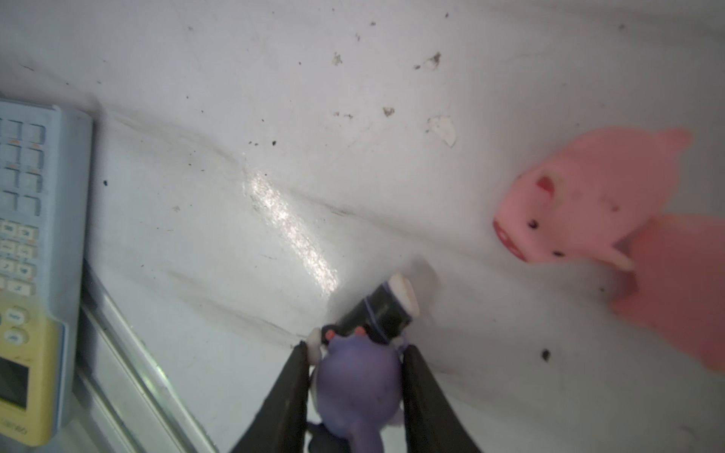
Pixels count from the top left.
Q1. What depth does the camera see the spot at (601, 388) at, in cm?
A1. 9.6 cm.

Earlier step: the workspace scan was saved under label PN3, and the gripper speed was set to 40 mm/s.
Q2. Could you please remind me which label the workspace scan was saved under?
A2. Label PN3

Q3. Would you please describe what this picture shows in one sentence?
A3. A gripper is at a small purple and black toy on a scuffed, pale surface, with pink pig toys to the right and part of a blue and yellow device with buttons on the left.

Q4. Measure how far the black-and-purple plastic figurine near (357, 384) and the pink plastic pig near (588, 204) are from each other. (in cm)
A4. 8.4 cm.

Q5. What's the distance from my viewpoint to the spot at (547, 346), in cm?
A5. 9.9 cm.

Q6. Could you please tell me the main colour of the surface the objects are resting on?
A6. The surface is mostly white.

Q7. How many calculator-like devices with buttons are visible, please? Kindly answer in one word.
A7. One

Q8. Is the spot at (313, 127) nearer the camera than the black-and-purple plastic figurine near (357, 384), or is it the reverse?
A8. The black-and-purple plastic figurine near (357, 384).

